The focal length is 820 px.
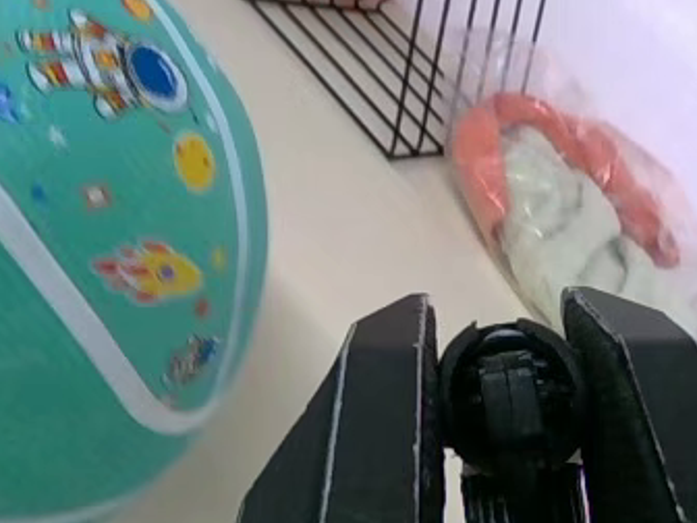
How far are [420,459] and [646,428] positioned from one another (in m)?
0.020

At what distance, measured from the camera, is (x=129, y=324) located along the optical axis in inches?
6.37

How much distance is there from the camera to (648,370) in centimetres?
7.3

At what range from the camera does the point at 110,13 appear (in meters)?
0.173

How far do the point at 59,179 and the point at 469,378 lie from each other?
3.66 inches

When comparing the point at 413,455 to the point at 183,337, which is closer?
the point at 413,455

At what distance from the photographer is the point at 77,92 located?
157mm

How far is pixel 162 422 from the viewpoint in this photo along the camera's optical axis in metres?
0.178

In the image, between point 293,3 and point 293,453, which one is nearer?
point 293,453

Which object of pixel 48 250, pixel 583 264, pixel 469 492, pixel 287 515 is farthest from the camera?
pixel 583 264

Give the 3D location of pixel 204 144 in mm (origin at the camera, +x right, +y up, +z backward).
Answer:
(-31, 25, -179)

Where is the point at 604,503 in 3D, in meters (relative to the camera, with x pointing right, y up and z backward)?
(0.026, -0.024, -0.078)

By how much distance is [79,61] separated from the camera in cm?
16.1

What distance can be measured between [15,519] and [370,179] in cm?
36.3

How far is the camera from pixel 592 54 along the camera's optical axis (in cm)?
68.6

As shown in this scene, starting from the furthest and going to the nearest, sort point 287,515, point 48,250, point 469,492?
point 48,250 → point 469,492 → point 287,515

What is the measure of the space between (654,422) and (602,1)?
2.242 feet

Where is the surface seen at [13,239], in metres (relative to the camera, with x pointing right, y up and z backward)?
(-0.057, 0.004, -0.144)

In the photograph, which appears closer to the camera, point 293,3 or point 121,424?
point 121,424

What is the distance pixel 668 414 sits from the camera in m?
0.068

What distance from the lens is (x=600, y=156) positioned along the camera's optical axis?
0.556 m

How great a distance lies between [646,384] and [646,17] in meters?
0.663

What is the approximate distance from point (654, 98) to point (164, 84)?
0.576 meters
